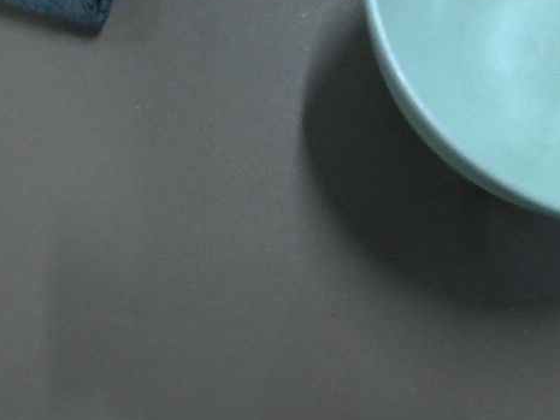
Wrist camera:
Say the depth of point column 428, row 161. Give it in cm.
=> 18.7 cm
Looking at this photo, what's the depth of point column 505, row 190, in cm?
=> 12.8 cm
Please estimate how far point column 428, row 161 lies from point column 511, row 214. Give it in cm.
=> 3.3 cm
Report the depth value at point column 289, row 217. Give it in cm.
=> 18.5 cm
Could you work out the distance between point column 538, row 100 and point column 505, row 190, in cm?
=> 7.4 cm
